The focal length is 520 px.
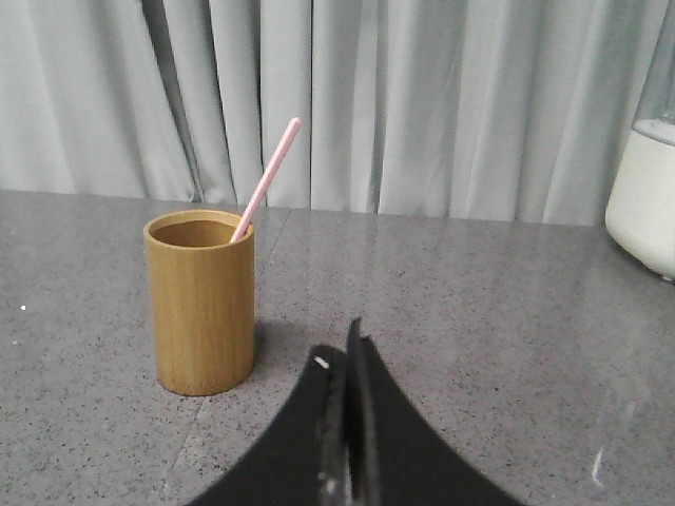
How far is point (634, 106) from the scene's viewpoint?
731mm

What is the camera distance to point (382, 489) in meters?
0.06

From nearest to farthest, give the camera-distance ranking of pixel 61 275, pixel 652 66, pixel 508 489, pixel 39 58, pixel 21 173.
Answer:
pixel 508 489
pixel 61 275
pixel 652 66
pixel 39 58
pixel 21 173

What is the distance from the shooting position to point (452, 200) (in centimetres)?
82.6

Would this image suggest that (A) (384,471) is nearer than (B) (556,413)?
Yes

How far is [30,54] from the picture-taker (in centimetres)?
77.1

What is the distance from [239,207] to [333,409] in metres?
0.76

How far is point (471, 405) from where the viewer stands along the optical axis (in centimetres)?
42.1

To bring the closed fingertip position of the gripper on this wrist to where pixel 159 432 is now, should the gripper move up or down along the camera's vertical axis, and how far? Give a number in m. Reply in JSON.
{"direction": "down", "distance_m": 0.107}

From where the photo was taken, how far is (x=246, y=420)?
0.39 m

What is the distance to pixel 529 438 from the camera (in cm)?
39.0

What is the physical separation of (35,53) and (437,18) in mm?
582

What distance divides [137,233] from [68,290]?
0.17 metres

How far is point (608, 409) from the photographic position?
0.42 meters

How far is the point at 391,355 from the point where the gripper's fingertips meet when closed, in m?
0.37

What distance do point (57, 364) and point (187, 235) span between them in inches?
6.20

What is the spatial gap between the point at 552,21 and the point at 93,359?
695 mm

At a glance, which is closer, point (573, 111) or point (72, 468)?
point (72, 468)

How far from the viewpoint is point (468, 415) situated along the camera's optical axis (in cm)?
40.9

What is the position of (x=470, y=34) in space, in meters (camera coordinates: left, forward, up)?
(-0.191, 0.730, 0.288)

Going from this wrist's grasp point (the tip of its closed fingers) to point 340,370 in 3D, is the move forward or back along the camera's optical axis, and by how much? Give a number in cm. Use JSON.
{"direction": "back", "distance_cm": 1.8}

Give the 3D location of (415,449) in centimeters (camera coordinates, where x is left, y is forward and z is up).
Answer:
(-1.1, 7.3, -2.9)

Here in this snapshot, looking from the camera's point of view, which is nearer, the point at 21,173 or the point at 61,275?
the point at 61,275

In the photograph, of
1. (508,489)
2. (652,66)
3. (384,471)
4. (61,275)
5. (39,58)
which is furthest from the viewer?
(39,58)

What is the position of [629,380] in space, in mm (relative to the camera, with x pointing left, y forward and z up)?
(-259, 460, -122)

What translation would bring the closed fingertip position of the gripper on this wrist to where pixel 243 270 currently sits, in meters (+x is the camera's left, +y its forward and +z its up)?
(0.072, 0.279, 0.009)

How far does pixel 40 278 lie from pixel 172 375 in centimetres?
27.2
